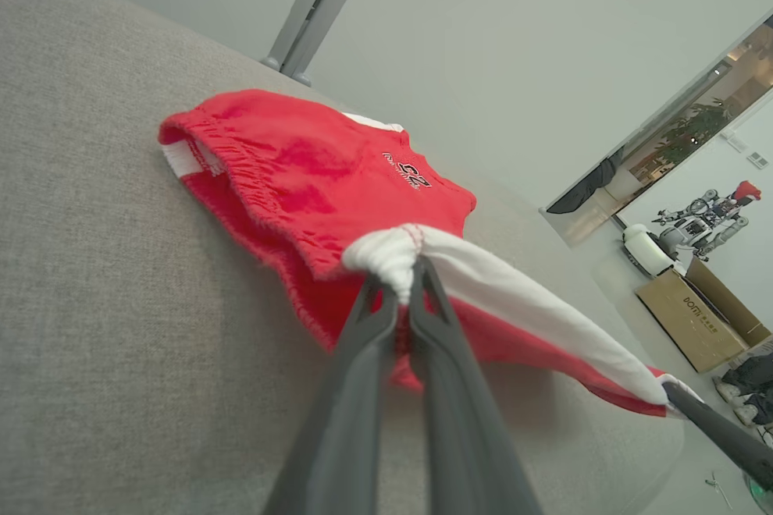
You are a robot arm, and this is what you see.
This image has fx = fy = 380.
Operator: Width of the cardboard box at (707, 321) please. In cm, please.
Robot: Best guess: 63.8 cm.
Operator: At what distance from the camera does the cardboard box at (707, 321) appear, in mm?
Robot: Roughly 2324 mm from the viewpoint.
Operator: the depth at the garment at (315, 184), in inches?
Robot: Estimated at 8.6 in.
